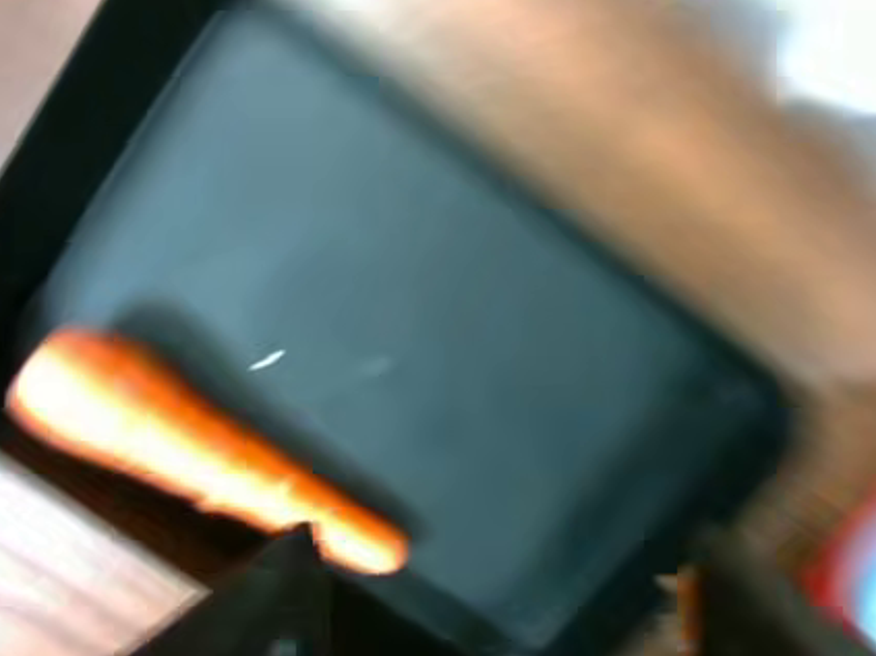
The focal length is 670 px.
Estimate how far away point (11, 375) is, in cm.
24.8
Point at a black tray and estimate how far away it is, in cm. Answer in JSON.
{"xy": [469, 377], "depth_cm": 26.1}
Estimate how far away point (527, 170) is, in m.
0.248
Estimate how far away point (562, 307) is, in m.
0.257
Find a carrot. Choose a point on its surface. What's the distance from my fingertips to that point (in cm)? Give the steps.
Where the fingertips would meet: pixel (506, 556), depth ≈ 9.5 cm
Carrot: pixel (181, 441), depth ≈ 23.6 cm
Ahead = object depth − fingertip depth = 23.6 − 9.5 = 14.1 cm
Right of the fingertips ≈ -11.6 cm
Down from the fingertips ≈ 1.0 cm
Total distance = √(ahead² + right² + down²) = √(14.1² + (-11.6)² + 1.0²) = 18.3 cm
